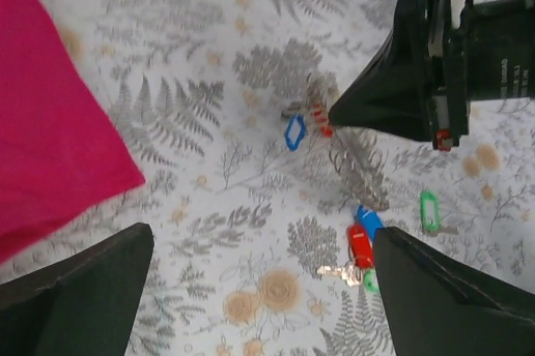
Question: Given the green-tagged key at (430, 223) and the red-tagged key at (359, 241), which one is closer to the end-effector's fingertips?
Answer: the red-tagged key

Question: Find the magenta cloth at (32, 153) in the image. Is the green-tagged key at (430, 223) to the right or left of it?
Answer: right

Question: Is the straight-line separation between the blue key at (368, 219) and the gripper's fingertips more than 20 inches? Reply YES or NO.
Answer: NO

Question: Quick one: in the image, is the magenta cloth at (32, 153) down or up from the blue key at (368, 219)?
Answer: up

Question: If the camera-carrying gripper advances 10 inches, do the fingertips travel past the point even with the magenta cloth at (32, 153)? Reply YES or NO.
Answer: YES

